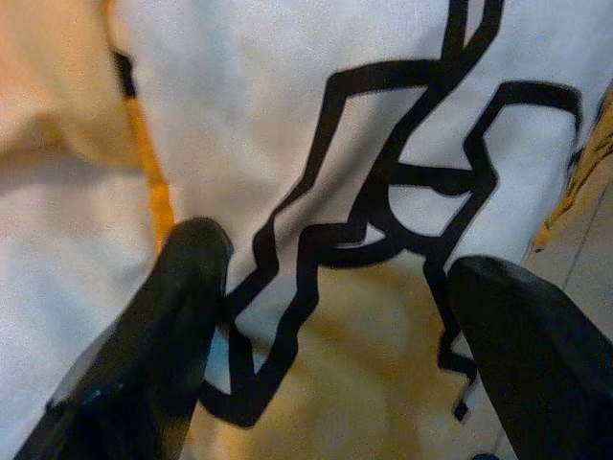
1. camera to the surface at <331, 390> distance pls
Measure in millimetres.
102 mm
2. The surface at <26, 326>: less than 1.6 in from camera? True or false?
False
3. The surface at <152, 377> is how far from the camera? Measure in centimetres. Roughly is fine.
6 cm
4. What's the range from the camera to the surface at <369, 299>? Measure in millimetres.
99 mm
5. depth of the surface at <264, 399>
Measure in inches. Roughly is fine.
4 in
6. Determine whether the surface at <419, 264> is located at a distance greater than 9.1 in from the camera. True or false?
False
